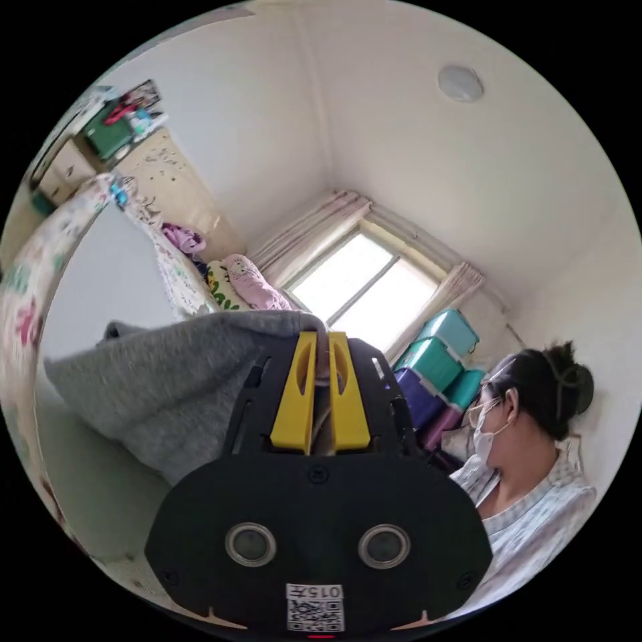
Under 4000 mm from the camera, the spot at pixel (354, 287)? Yes
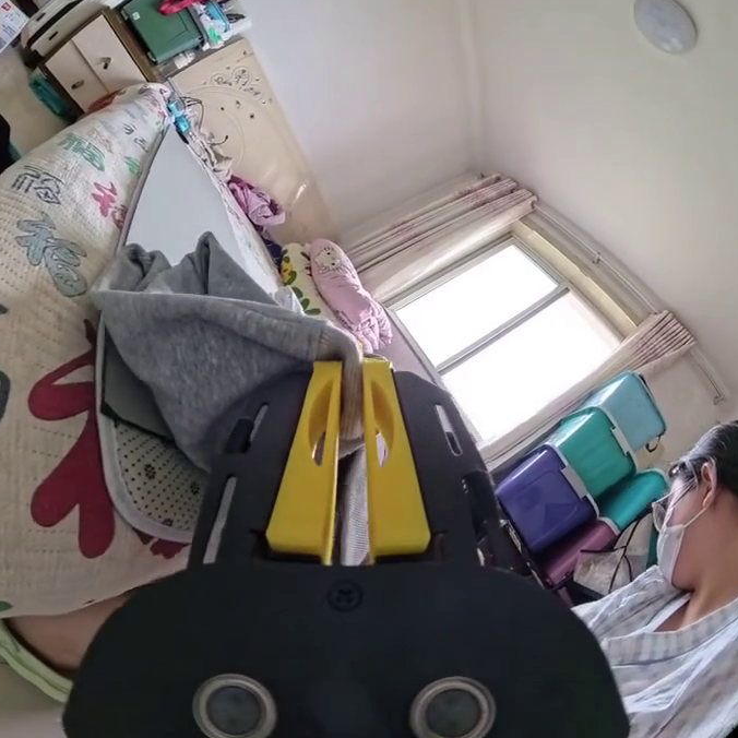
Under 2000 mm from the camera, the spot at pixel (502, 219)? No
